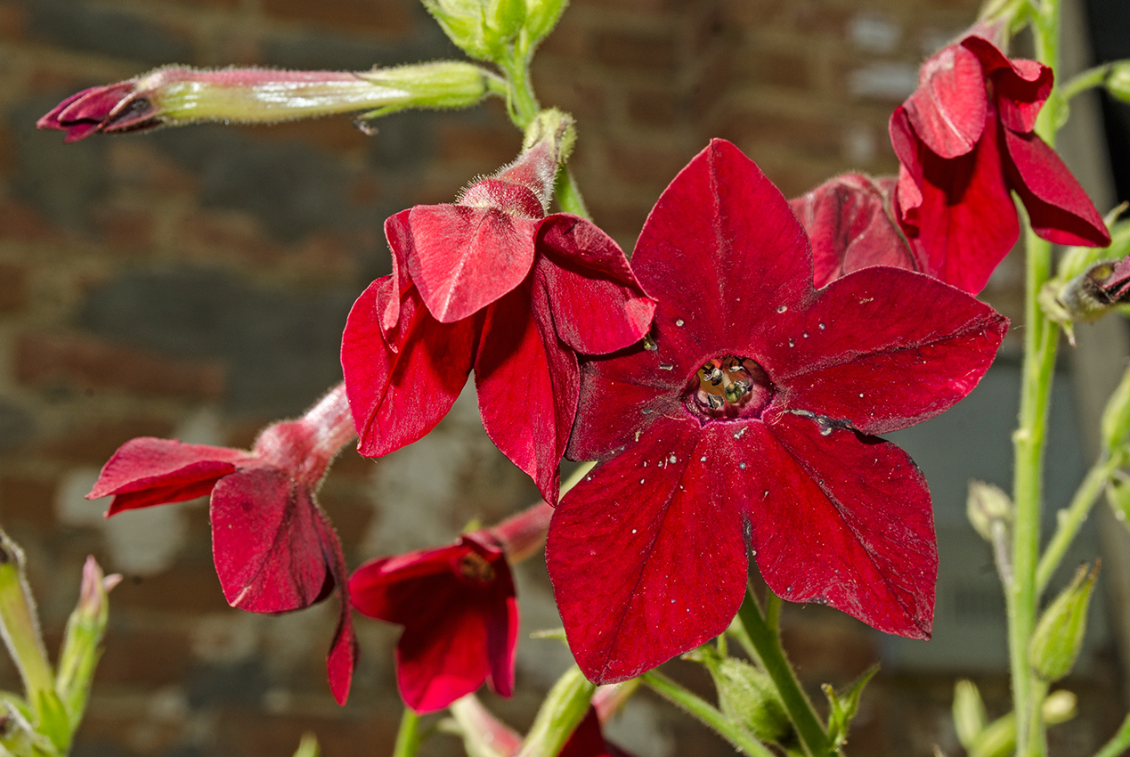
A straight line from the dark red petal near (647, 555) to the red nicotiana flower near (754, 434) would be 1.6 cm long.
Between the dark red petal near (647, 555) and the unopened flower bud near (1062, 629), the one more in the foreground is the dark red petal.
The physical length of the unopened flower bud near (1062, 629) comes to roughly 1.6 cm.
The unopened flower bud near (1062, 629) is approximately 0.6 cm in width.
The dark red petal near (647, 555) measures 1.8 cm across.
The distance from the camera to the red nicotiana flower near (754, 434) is 14.1 cm.
